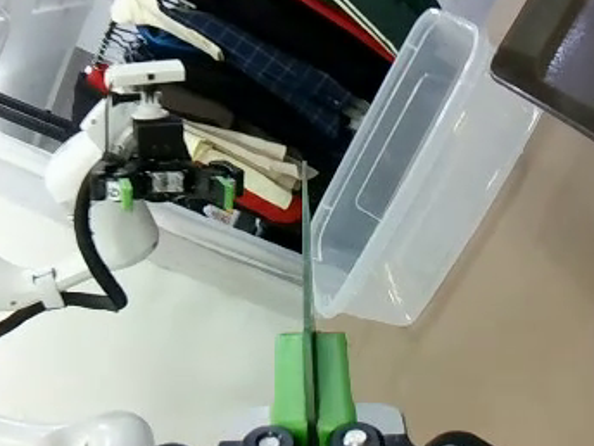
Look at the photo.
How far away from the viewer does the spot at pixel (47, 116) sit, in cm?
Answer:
Maybe 207.0 cm.
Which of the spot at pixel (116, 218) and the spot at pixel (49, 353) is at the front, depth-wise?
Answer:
The spot at pixel (116, 218) is closer to the camera.
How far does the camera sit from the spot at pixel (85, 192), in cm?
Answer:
Estimated at 63.5 cm.
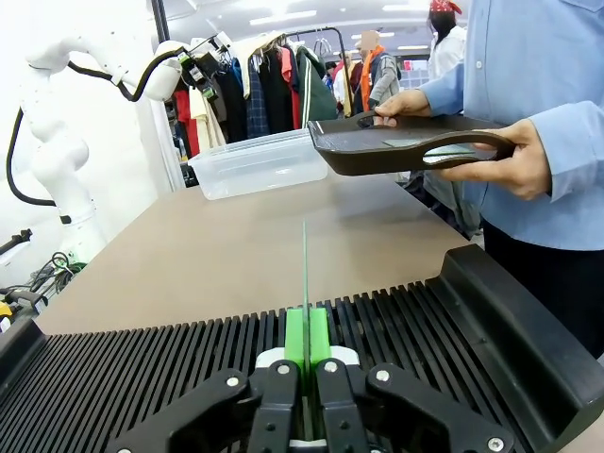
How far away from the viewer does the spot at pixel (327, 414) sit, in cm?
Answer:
Maybe 8.3 cm.
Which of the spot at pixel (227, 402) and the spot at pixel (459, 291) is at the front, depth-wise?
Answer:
The spot at pixel (227, 402) is closer to the camera.
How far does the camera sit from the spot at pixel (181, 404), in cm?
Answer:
Estimated at 8.7 cm.
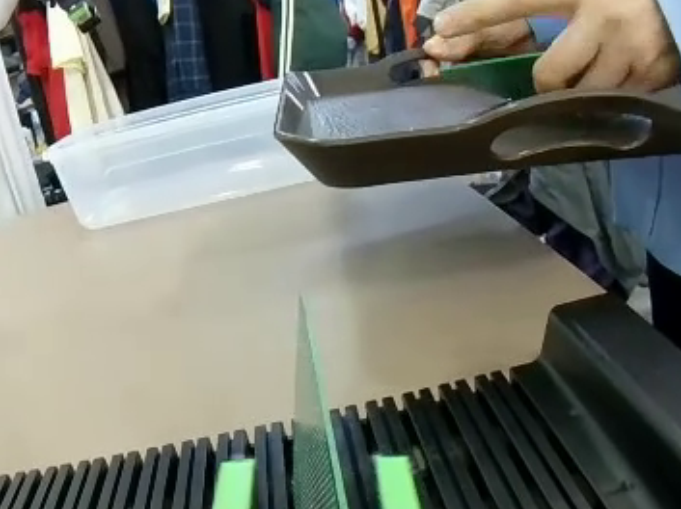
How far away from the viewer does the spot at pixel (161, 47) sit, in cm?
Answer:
Maybe 190.0 cm.
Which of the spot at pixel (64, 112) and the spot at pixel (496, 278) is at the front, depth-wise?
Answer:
The spot at pixel (496, 278) is closer to the camera.
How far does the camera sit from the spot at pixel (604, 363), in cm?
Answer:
Estimated at 23.6 cm.
